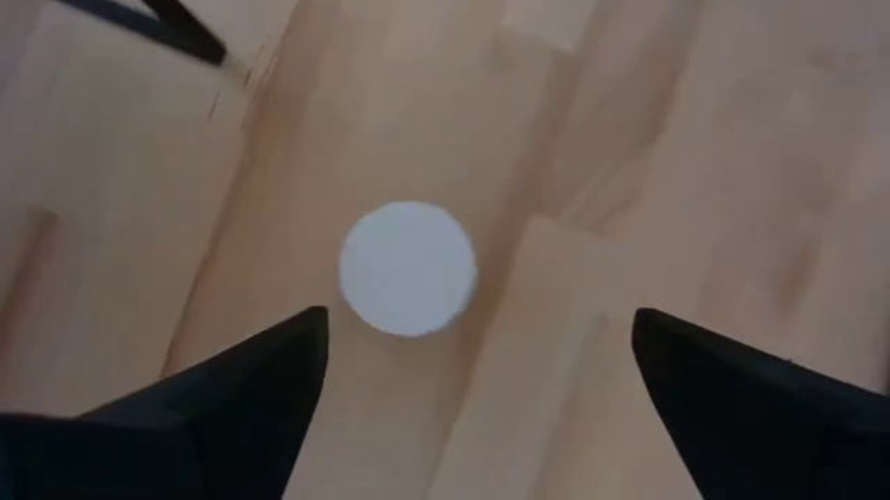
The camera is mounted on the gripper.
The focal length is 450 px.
[INFO] offset from gripper axis to the white cap at [406, 268]: left: 2.4 centimeters, up: 0.0 centimeters
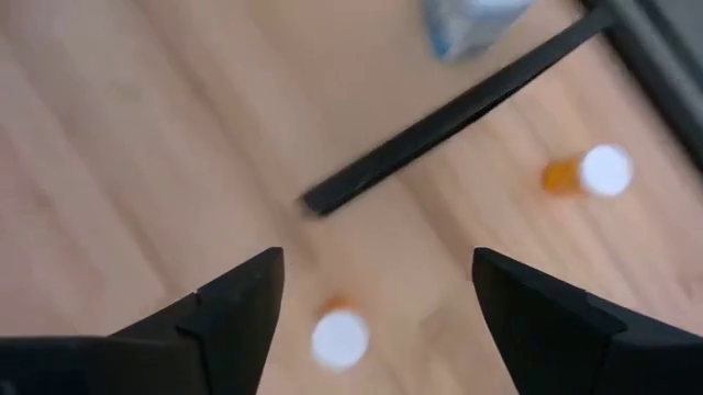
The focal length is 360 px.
[INFO] offset from gripper axis to the divider at [439, 126]: right: 3.6 centimeters, up: 2.6 centimeters
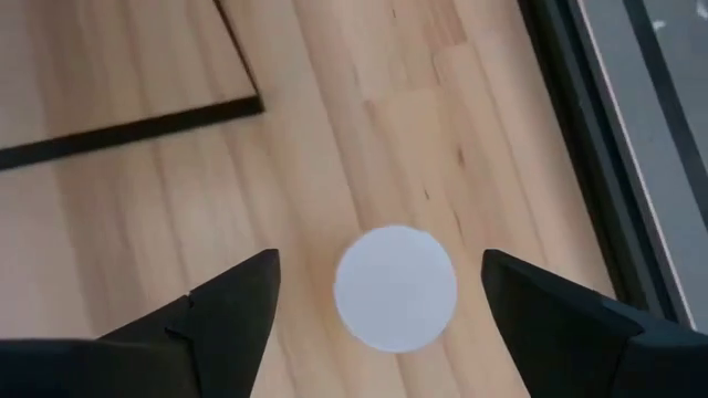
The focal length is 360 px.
[INFO] offset from gripper axis to the white-capped bottle at [395, 289]: right: 0.6 centimeters, down: 2.1 centimeters
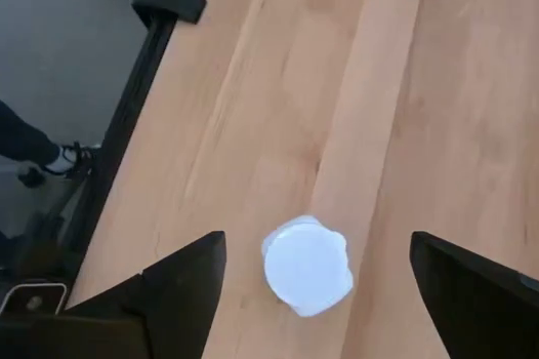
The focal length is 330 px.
[INFO] offset from gripper axis to the white-capped Melatonin bottle at [308, 269]: left: 0.2 centimeters, down: 3.3 centimeters
